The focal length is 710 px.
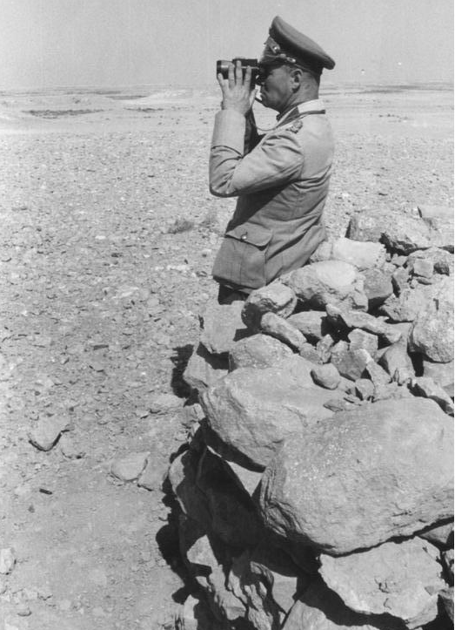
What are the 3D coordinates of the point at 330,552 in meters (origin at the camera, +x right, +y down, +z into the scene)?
(0.41, 0.95, 2.82)

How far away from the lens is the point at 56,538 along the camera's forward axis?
4.71m

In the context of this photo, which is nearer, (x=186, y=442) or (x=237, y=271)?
(x=237, y=271)

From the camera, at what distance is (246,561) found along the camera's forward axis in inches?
136

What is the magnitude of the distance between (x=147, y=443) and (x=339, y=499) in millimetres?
3027

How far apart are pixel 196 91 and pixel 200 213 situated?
18.3 meters

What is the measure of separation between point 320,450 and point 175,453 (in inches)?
107

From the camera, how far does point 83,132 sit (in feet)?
58.1

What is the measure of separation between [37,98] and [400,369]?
23941 millimetres

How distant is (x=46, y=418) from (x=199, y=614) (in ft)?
7.84

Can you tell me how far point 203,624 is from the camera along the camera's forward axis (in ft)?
12.7

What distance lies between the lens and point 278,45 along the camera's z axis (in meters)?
3.98

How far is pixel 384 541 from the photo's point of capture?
287 centimetres

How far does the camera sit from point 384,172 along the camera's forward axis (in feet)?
42.3

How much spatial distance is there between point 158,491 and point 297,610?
2.34 m

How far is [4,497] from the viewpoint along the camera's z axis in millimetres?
5040

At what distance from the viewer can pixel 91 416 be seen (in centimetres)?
583

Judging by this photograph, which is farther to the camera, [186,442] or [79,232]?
[79,232]

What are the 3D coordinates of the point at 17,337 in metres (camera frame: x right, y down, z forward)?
(-2.01, 0.22, 6.75)

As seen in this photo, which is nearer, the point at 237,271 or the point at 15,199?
the point at 237,271

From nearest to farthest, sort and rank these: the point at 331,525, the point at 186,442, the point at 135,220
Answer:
the point at 331,525 < the point at 186,442 < the point at 135,220

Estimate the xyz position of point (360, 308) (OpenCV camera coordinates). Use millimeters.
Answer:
(746, -34, 3958)

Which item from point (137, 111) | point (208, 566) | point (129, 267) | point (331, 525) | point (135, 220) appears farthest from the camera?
point (137, 111)
